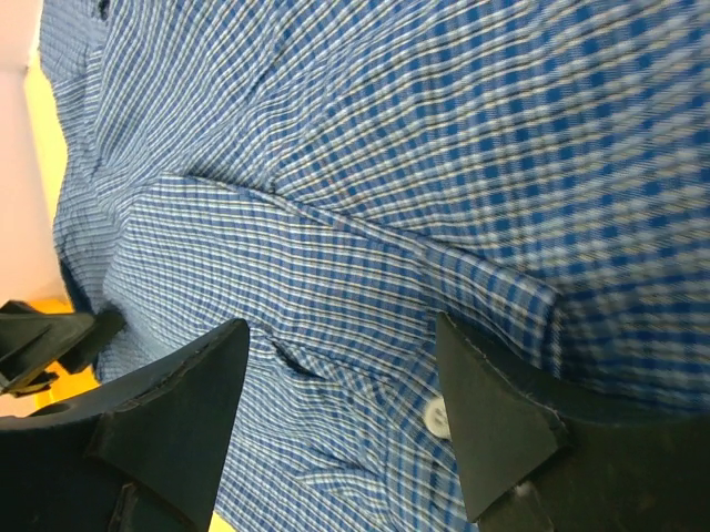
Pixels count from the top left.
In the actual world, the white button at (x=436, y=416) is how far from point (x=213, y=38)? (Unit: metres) approximately 0.208 metres
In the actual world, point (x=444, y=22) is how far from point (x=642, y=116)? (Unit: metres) approximately 0.062 metres
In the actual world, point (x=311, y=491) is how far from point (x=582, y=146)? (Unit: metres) approximately 0.197 metres
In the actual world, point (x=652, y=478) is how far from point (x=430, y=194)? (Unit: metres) approximately 0.110 metres
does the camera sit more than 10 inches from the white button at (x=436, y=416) nope
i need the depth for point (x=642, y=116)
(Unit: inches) approximately 4.0 inches
